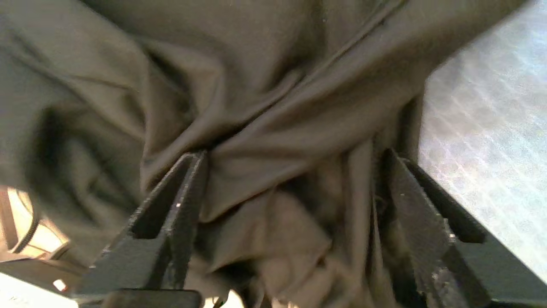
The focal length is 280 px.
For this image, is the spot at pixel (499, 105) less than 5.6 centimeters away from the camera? No.
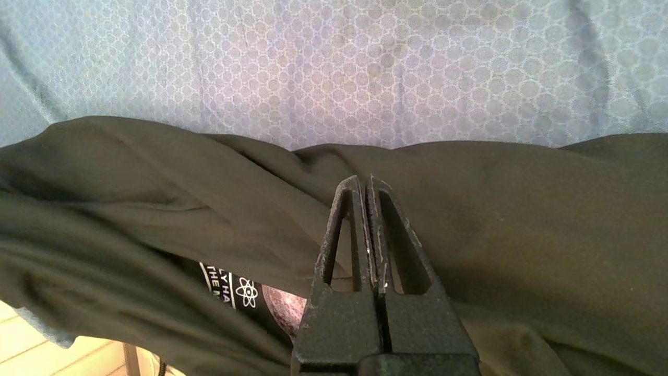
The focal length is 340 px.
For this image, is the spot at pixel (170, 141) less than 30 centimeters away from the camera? Yes.
